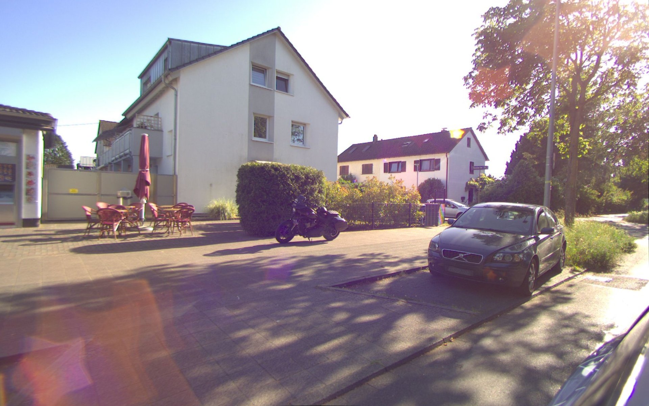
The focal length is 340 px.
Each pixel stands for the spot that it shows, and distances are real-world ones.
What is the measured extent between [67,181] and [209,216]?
5505 mm

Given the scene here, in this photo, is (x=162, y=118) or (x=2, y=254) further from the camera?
(x=162, y=118)

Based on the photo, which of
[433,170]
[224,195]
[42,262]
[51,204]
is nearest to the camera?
[42,262]

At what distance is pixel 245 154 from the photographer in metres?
17.5

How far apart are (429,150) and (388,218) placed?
23.9 m

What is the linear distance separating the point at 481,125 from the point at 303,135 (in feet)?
34.5

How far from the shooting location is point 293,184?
10392mm

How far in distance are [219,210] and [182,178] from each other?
7.34ft

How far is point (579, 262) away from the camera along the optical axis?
8.29 metres

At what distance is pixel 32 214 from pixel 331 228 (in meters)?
9.44

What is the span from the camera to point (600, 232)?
9.91 metres

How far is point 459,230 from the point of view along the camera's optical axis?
621 cm

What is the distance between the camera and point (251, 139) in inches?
698

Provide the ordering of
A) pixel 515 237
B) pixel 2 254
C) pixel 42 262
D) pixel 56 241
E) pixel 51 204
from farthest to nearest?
pixel 51 204, pixel 56 241, pixel 2 254, pixel 42 262, pixel 515 237

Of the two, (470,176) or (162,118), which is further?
(470,176)

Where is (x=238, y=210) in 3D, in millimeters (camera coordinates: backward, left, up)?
(-10508, 2544, -339)

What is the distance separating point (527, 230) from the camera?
646 centimetres

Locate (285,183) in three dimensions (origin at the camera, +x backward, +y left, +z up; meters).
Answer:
(-10.25, 1.05, 0.47)

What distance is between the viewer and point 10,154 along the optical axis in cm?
1022

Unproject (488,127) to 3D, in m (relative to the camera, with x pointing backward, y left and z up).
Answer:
(-12.77, -6.42, 2.64)

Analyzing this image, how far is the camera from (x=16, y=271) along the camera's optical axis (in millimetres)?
5407

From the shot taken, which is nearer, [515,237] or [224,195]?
[515,237]

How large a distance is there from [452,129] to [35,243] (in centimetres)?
3874
